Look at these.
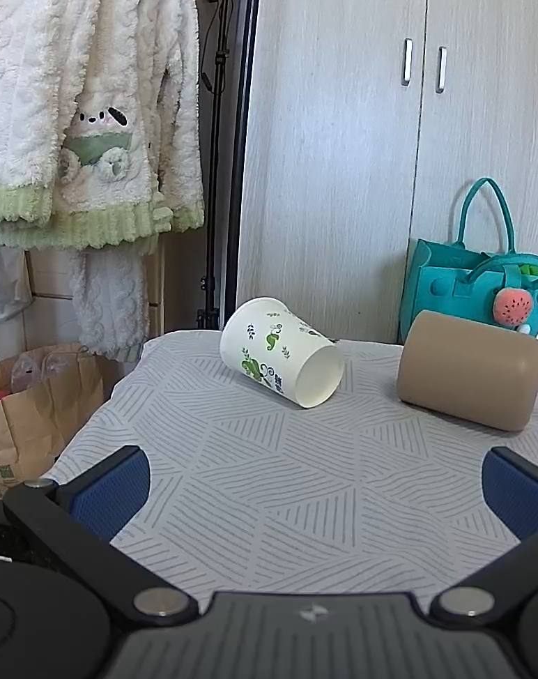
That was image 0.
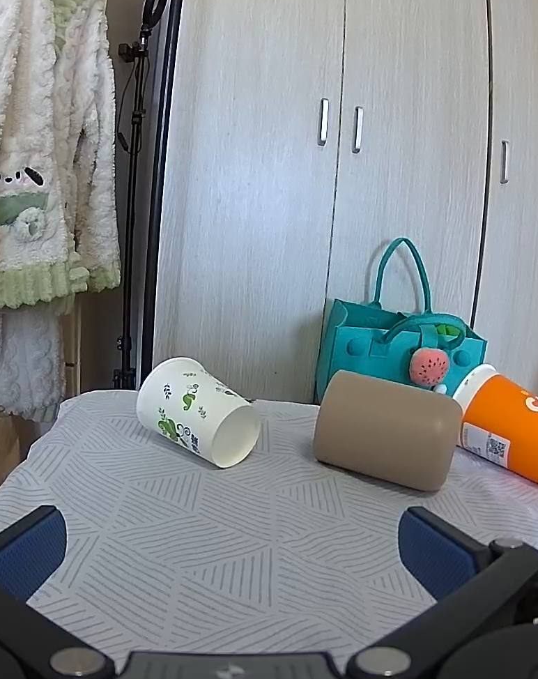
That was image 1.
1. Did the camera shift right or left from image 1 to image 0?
left
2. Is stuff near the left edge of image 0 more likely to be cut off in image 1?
yes
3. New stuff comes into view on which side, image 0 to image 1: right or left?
right
